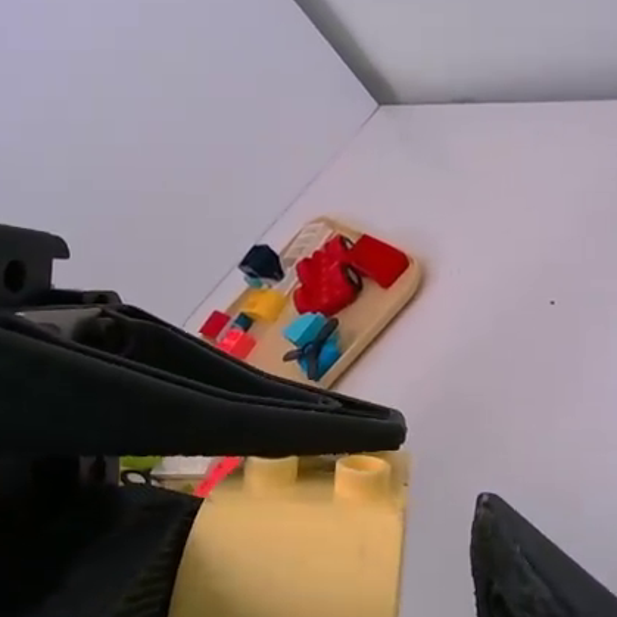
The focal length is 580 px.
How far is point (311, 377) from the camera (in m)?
0.47
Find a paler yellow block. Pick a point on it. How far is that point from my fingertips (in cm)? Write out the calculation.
Where the fingertips would meet: pixel (332, 527), depth ≈ 9.5 cm
Paler yellow block: pixel (289, 575), depth ≈ 8.2 cm
Ahead = object depth - fingertip depth = 8.2 - 9.5 = -1.3 cm
Right of the fingertips ≈ -0.6 cm
Down from the fingertips ≈ 0.2 cm
Distance = √(ahead² + right² + down²) = √((-1.3)² + (-0.6)² + 0.2²) = 1.4 cm
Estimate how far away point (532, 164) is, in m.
0.48
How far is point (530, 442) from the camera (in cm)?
31.1
